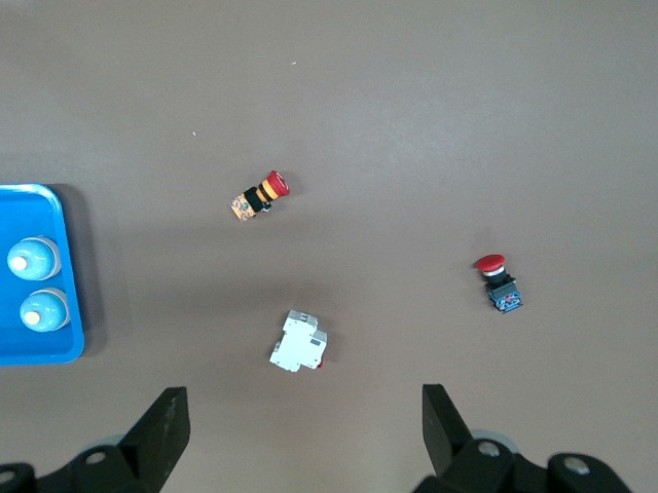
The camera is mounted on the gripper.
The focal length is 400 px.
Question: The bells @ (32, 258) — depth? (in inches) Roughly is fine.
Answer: approx. 22in

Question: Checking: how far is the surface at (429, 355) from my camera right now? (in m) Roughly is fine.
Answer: approx. 0.60m

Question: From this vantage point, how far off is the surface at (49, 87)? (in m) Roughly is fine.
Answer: approx. 0.54m

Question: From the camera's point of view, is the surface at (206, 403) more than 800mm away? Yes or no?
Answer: no

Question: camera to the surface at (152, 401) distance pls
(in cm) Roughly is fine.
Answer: approx. 63cm

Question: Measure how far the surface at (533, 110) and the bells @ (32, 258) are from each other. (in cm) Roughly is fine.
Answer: approx. 72cm

